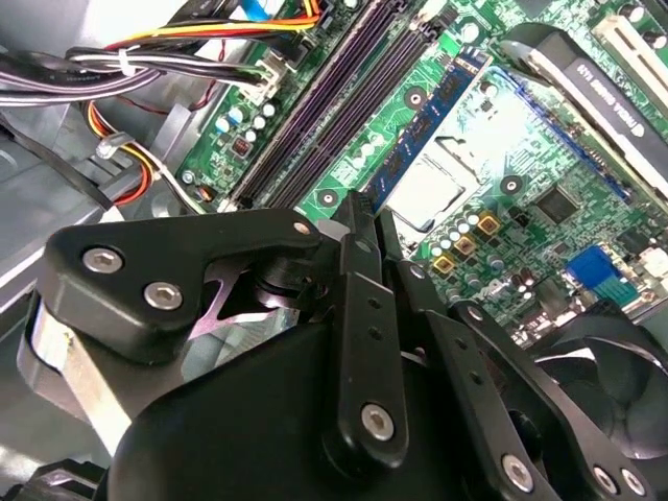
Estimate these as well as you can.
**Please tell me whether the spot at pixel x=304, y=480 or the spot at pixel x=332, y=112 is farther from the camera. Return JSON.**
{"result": "spot at pixel x=332, y=112"}

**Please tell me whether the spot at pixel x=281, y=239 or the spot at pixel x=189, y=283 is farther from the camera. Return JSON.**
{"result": "spot at pixel x=281, y=239"}

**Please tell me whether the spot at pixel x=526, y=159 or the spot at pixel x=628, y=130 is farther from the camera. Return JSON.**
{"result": "spot at pixel x=526, y=159"}

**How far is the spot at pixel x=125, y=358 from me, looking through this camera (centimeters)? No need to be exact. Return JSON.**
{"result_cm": 7}

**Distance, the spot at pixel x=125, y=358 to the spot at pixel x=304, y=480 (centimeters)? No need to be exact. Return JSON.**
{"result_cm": 4}

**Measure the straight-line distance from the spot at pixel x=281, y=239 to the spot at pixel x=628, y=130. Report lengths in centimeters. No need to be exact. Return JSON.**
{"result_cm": 13}

